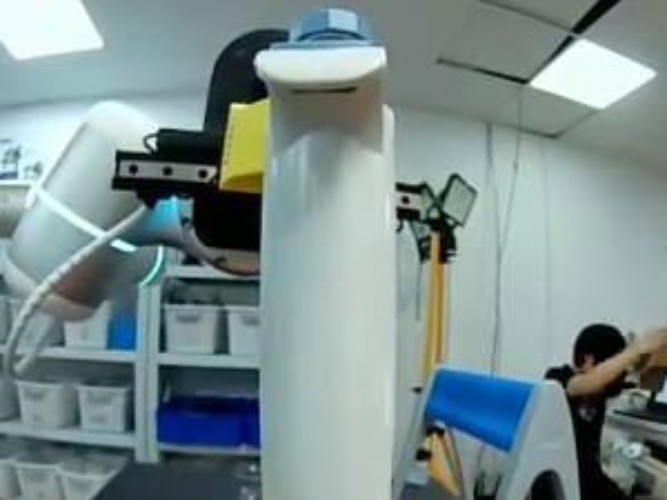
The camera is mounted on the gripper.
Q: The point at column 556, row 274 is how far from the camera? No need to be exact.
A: Roughly 3.0 metres.
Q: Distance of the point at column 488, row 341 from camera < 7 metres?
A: Yes.
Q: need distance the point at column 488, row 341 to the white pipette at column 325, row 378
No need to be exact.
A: Roughly 3.0 metres.
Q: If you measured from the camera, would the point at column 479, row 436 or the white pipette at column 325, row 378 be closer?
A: The white pipette at column 325, row 378.
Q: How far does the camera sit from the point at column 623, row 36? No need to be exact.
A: Roughly 1.9 metres.
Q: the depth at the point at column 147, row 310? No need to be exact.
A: Roughly 2.1 metres.
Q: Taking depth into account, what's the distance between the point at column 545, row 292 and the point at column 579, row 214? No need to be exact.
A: Roughly 0.7 metres.
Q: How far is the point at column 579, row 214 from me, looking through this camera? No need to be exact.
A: Roughly 3.1 metres.
